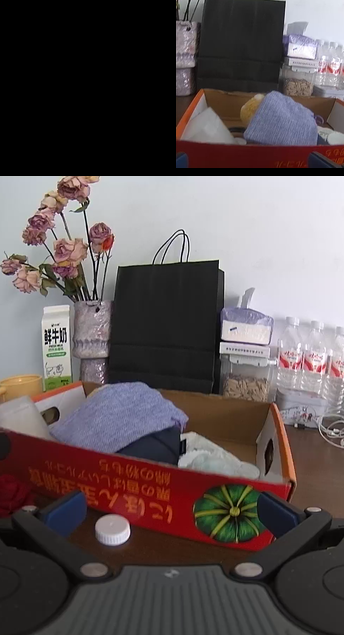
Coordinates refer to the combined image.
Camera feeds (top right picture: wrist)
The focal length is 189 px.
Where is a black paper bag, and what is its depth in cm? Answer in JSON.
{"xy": [240, 44], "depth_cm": 54.6}
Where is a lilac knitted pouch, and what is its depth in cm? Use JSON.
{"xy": [280, 120], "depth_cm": 26.2}
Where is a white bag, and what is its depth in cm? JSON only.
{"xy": [209, 125], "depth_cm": 21.9}
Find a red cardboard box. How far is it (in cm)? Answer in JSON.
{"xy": [274, 166], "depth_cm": 21.1}
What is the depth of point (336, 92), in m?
0.59
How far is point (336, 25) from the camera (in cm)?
63.6
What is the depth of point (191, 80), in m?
0.59
